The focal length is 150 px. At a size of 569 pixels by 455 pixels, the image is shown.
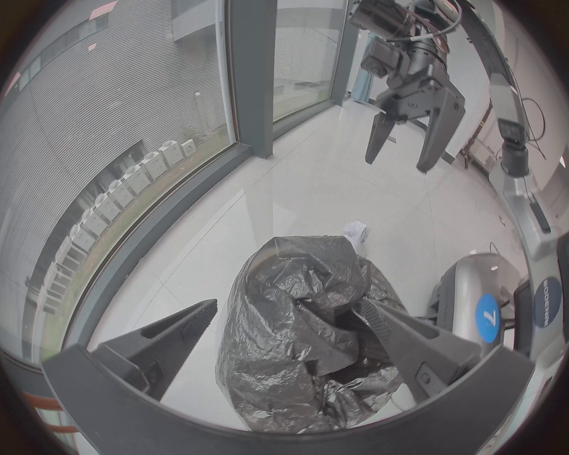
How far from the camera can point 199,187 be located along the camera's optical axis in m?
0.505

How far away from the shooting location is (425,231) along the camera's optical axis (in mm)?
512

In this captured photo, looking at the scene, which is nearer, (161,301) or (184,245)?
(161,301)

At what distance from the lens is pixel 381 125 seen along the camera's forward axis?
16.2 cm

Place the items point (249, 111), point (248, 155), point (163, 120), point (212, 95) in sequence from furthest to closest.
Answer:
point (248, 155) > point (249, 111) > point (212, 95) > point (163, 120)

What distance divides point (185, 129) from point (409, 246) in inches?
34.99

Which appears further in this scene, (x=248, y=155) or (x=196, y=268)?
(x=248, y=155)

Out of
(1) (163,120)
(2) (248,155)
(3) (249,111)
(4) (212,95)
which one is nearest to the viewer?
(1) (163,120)

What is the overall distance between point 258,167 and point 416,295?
2.511 ft

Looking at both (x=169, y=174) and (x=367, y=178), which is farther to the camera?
(x=367, y=178)

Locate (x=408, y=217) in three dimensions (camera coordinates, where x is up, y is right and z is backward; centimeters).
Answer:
(4.7, 52.6, -54.6)

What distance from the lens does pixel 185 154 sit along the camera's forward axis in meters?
0.461

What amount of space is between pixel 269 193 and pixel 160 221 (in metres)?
0.386

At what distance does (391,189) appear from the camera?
631mm

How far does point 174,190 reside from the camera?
18.92 inches

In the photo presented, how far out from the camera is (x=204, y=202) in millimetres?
519

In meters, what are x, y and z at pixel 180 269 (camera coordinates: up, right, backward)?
(-0.119, -0.300, -0.385)

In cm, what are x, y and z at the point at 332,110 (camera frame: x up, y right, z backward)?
(115.3, 47.0, -124.3)

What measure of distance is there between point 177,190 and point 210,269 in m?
0.321

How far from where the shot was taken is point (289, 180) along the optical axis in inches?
23.72

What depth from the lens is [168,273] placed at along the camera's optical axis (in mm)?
373

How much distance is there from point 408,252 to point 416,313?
0.690 feet

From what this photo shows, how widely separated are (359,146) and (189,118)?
0.914 metres
